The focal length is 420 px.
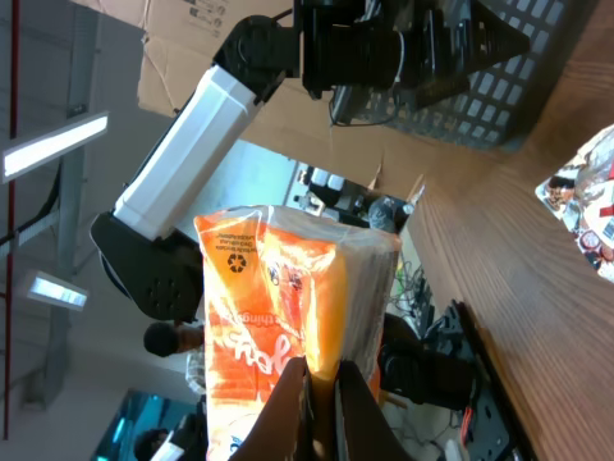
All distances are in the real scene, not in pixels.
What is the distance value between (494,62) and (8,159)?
2835 mm

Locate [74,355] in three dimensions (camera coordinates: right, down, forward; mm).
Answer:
(-2354, 1270, 4334)

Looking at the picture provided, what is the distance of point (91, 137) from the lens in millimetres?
2965

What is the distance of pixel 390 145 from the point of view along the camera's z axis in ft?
3.09

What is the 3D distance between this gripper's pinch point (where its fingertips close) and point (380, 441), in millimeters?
37

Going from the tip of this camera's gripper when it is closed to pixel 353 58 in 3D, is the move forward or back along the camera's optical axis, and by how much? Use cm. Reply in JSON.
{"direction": "forward", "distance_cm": 29.6}

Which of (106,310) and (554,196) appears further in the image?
(106,310)

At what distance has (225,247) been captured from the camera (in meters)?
0.12

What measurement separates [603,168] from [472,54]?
0.552 ft

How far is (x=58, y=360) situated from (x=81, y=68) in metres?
2.79

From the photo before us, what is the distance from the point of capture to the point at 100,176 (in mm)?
3603

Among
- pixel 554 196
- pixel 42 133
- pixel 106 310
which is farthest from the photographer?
pixel 106 310

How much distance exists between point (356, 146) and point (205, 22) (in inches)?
15.94

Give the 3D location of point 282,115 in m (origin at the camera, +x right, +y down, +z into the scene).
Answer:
(-0.051, -0.244, 0.887)

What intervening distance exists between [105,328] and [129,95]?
2280 mm

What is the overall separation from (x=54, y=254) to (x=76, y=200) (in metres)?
0.48

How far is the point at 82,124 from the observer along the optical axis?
2.87 m

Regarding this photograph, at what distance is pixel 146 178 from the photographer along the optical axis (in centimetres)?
41.5

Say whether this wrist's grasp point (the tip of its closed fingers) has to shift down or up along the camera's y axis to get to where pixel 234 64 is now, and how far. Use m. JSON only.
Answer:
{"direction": "up", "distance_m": 0.187}

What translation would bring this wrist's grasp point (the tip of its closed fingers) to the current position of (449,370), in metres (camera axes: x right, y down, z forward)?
(0.166, 0.133, 0.391)

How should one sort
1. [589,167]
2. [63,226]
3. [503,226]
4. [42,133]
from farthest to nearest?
1. [63,226]
2. [42,133]
3. [503,226]
4. [589,167]

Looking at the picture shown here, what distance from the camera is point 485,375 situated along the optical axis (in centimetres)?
47.5

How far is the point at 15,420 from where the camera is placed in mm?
4122

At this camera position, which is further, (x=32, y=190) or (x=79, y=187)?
(x=79, y=187)

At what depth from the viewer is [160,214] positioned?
1.386ft

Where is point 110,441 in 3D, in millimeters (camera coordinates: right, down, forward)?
(-1909, 2055, 4136)
